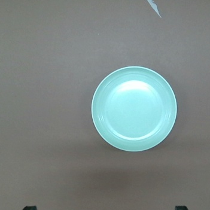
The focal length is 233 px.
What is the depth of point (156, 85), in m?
0.545
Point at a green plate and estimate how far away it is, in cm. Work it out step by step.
Location: (133, 109)
Endpoints: (91, 109), (176, 109)
Apparent size = 176 − 91 = 85 px
True size ≈ 19.8 cm
Depth = focal length × true size / apparent size = 233 × 19.8 / 85 = 54.3 cm
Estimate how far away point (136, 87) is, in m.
0.551
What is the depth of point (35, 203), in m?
0.597
